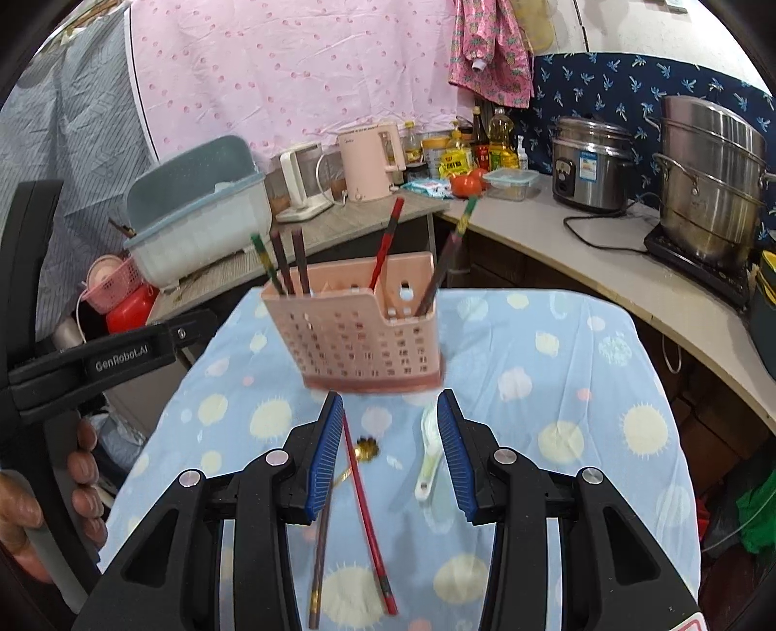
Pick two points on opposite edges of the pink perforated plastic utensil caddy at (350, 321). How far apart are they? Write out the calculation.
True span ≈ 15.6 cm
Edge pixels: (345, 261), (357, 391)
Span in the image = √((357 − 345)² + (391 − 261)²) = 131 px
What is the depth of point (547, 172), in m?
1.014
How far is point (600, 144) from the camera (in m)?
0.510
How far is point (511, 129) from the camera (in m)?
0.797
